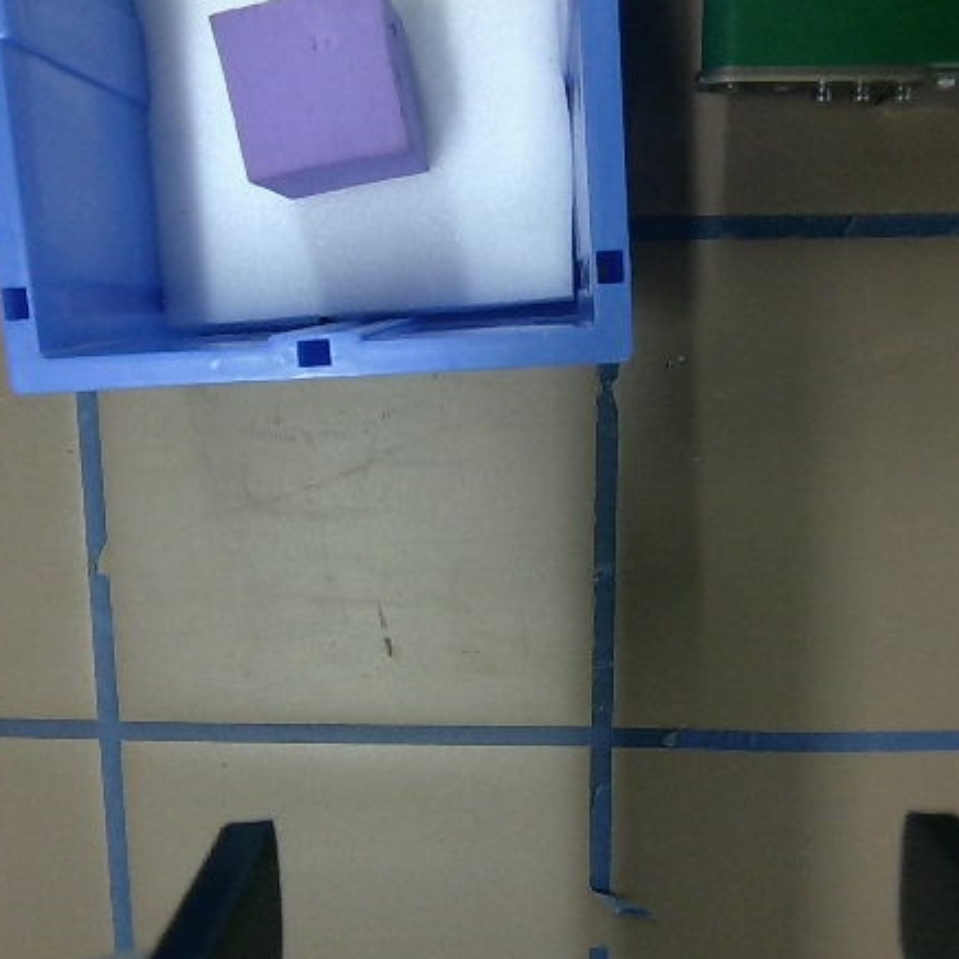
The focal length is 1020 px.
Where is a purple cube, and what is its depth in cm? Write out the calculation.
Pixel: (322, 82)
Opposite edges: (234, 113), (412, 70)
Apparent span = sqrt((412 - 234)^2 + (113 - 70)^2) = 183 px
Real span: about 6.7 cm
Distance from the camera = focal length * real span / apparent span = 1020 * 6.7 / 183 = 37.3 cm
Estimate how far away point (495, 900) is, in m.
0.507
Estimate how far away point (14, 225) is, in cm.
32.4
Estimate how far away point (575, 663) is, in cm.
48.2
